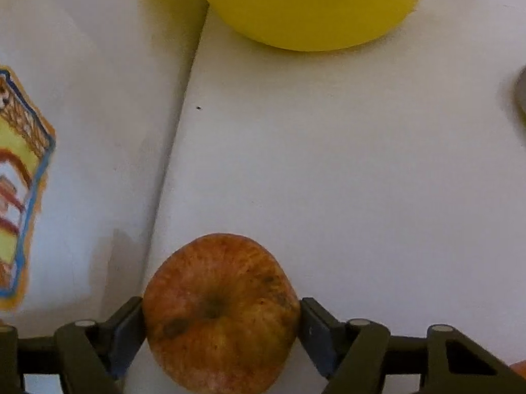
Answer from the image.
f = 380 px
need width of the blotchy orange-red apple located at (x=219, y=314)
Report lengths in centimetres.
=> ~5.8 cm
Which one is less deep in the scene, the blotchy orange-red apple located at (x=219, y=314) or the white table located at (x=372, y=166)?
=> the blotchy orange-red apple
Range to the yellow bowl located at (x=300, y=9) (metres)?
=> ~0.202 m
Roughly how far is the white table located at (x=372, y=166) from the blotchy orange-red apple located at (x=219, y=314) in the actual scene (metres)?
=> ~0.129 m
